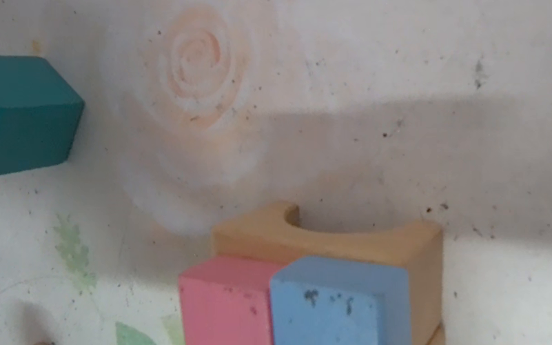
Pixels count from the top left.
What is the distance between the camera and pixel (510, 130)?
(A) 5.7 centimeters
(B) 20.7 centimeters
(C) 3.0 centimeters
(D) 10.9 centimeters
D

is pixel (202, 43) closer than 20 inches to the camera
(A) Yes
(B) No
A

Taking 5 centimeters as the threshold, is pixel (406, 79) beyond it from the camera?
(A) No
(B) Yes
B

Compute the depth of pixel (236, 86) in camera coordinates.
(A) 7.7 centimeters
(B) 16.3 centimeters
B

